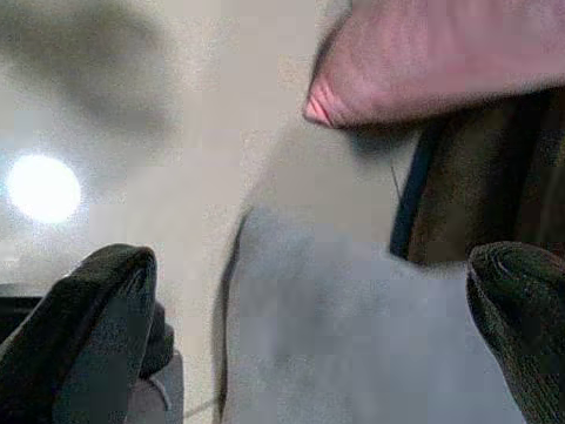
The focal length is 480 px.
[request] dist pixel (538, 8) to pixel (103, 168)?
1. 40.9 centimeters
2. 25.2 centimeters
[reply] 1
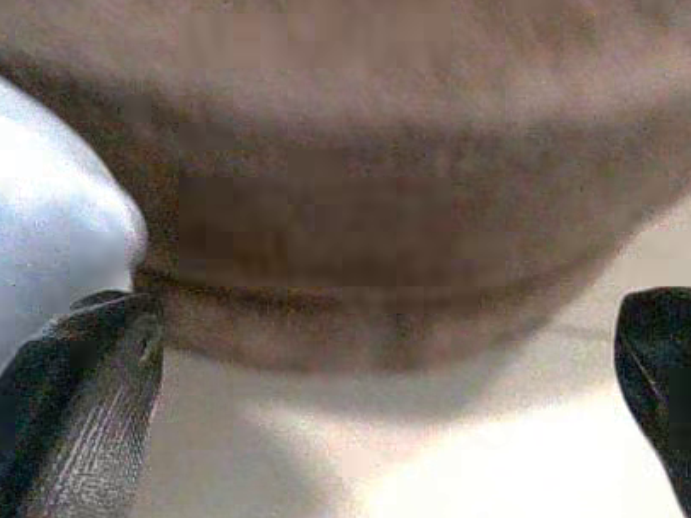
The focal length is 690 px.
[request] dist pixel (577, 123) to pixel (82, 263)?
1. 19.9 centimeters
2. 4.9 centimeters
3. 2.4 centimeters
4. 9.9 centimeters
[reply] 1
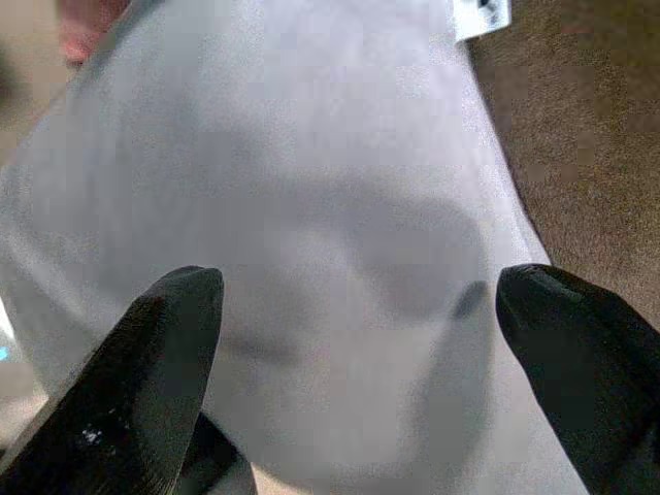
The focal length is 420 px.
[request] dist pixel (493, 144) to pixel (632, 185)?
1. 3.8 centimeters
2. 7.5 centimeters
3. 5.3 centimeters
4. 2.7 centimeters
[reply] 3
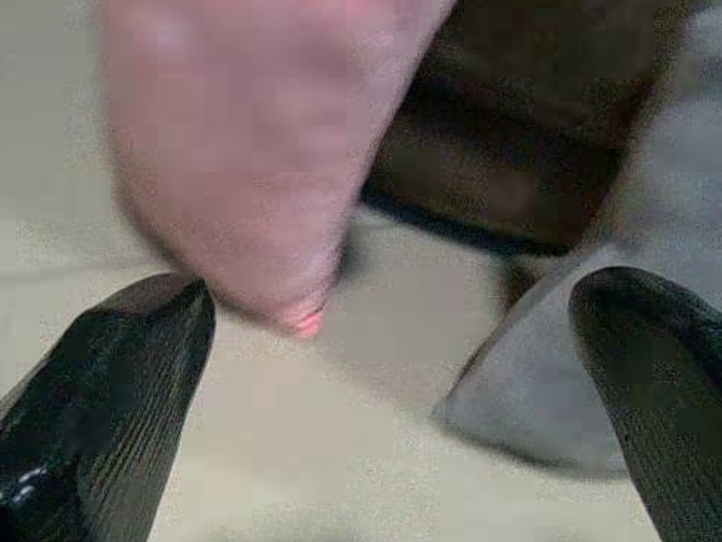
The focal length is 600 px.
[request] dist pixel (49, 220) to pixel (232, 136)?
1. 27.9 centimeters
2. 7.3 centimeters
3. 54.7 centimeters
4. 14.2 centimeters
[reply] 1
